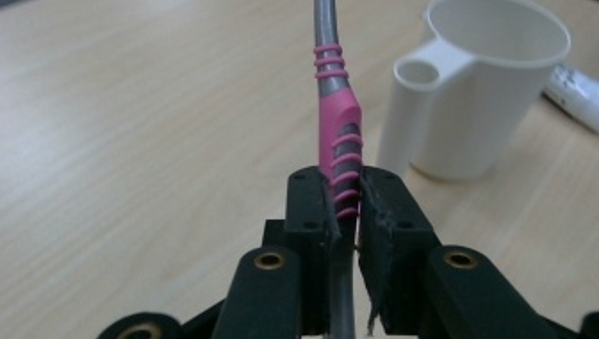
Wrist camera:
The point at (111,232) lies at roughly 0.232 m from the camera.
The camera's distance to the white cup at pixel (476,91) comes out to 0.196 m.
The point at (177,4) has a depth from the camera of 0.402 m.
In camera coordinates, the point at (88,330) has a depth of 0.197 m.
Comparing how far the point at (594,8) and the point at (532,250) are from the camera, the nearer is the point at (532,250).
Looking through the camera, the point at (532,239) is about 0.233 m away.
